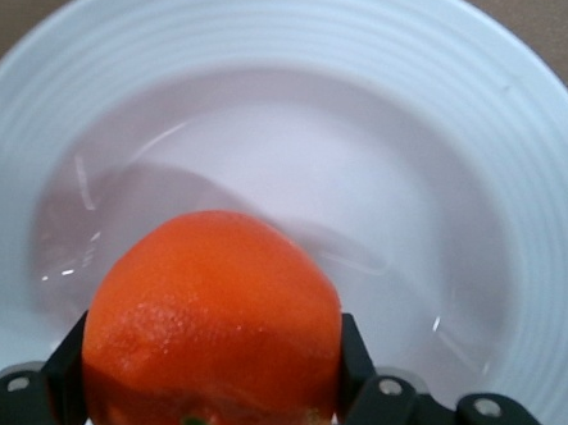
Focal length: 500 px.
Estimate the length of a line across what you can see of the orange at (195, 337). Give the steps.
Real span ≈ 6.6 cm
Edge pixels: (83, 337), (339, 337)
Span in pixels = 339 − 83 = 256 px
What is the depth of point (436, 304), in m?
0.174
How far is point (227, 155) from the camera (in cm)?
16.8
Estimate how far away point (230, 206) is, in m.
0.173
